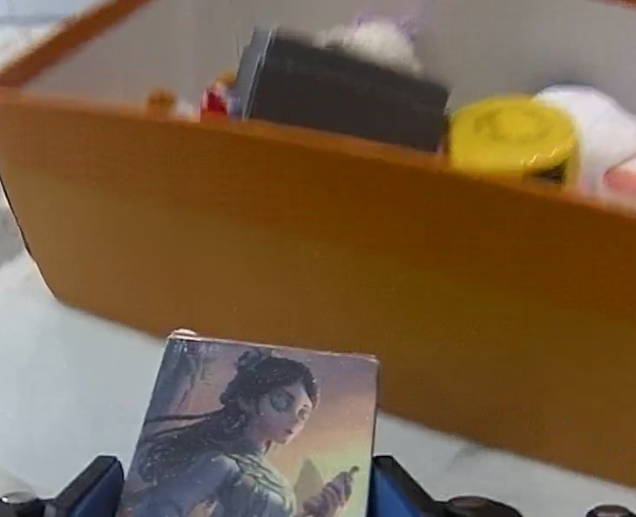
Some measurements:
Which of the two, the illustrated card box @ x=249, y=478 or the yellow lid @ x=515, y=133, is further from the camera? Return JSON. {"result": "yellow lid"}
The dark grey box @ x=345, y=94 — depth? In inches, please. Return JSON. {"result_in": 8.7}
Depth of point x=580, y=237 from the viewer? In inches, please. Return JSON. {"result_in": 6.4}
Compute the depth of point x=57, y=221 in camera coordinates. In inches, please. Return JSON. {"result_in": 9.8}
How far into the scene is point x=497, y=316, counting from the camera? In inches, please. Return JSON. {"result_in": 7.5}
Looking at this photo, would you say point x=390, y=78 is nearer to the camera than point x=146, y=79? Return JSON. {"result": true}
